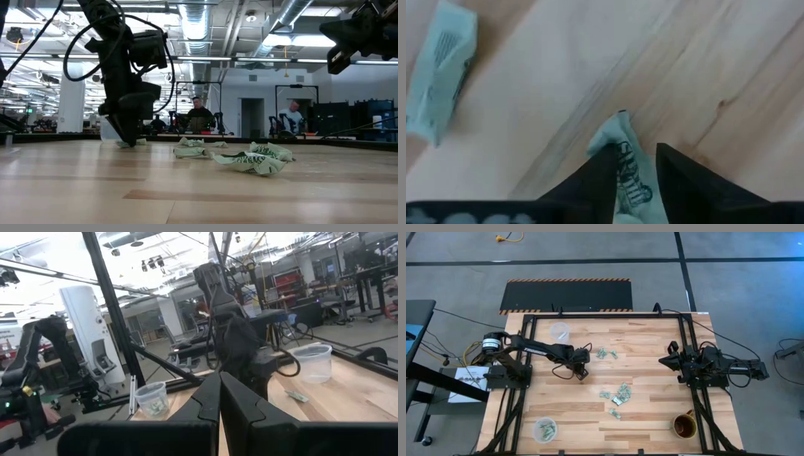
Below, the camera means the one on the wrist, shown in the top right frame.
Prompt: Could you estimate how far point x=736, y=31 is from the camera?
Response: Close to 10.7 cm.

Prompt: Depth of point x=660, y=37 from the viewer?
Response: Looks like 10.9 cm.

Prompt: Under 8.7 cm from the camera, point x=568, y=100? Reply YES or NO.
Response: NO

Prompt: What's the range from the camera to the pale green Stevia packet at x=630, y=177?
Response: The depth is 10.8 cm.

